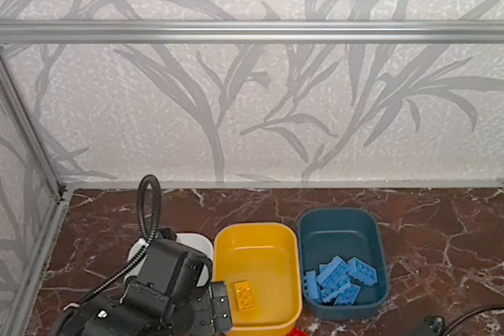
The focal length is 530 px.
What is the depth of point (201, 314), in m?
0.689
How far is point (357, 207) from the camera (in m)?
1.180
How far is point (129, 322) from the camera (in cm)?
51.5
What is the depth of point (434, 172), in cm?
126.0
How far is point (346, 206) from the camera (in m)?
1.198
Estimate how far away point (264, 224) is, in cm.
108.1
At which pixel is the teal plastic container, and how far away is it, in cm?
(326, 234), 113.2 cm
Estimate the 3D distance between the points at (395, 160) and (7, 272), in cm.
87.5
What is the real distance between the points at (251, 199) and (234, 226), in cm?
15.2
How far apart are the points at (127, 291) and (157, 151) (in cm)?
69.2
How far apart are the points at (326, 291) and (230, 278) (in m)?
0.191
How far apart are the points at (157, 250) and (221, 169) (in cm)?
69.4
